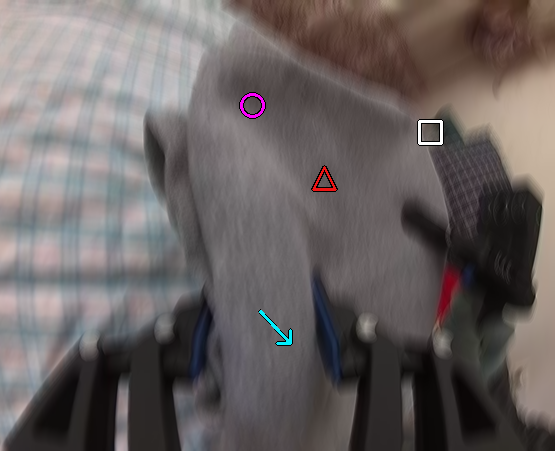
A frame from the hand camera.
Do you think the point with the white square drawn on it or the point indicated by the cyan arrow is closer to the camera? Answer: The point indicated by the cyan arrow is in front.
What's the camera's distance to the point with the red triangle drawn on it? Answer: Approximately 138 mm.
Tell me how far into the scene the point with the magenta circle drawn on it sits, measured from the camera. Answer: Looks like 117 mm.
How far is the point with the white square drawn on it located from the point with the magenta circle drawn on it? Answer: approx 1231 mm
